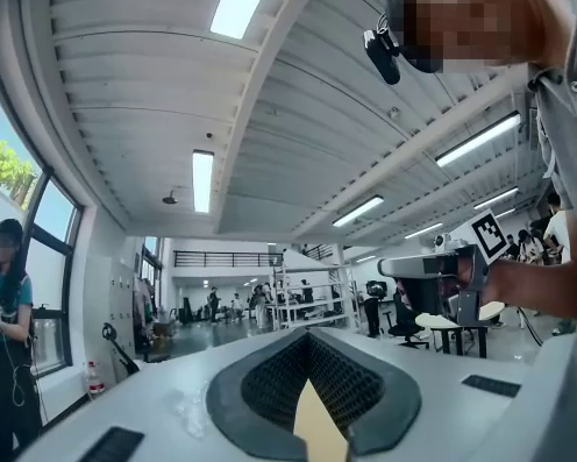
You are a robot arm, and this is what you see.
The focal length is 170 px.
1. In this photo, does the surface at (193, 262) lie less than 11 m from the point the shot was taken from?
yes
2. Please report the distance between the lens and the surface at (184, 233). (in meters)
3.40 m
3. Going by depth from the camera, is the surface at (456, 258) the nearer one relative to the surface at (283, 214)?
yes
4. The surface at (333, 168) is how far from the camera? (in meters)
2.38 m
